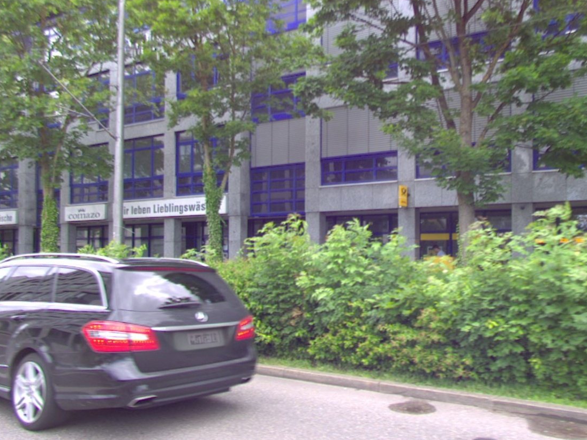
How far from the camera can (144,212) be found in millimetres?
24648

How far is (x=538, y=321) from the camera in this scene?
5239mm

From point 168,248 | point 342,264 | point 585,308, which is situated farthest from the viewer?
point 168,248

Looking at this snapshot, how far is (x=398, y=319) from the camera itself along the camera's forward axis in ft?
20.4

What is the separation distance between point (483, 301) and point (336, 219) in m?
16.6

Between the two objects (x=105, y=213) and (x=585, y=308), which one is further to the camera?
(x=105, y=213)

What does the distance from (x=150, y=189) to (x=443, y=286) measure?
20.8 metres

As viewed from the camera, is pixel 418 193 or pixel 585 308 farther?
pixel 418 193

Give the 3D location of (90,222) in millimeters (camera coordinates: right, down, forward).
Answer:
(-9941, 154, 27623)

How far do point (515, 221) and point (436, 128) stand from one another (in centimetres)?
884

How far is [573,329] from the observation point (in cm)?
495

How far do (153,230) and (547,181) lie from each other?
2011cm

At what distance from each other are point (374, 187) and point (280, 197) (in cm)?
455

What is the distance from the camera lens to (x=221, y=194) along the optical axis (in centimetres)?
1681

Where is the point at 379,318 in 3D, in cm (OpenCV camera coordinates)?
(106, 118, 644)

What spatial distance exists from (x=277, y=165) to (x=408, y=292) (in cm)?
1529

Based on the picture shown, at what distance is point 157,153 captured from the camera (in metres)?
28.3

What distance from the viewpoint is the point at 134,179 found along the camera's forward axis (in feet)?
83.6

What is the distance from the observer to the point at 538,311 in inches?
208

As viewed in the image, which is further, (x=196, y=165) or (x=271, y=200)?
(x=196, y=165)

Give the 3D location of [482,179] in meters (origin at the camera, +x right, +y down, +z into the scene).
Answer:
(4.20, -0.88, 11.54)

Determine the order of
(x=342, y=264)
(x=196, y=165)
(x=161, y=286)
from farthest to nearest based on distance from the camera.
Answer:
(x=196, y=165)
(x=342, y=264)
(x=161, y=286)

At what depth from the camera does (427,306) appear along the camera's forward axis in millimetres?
6157
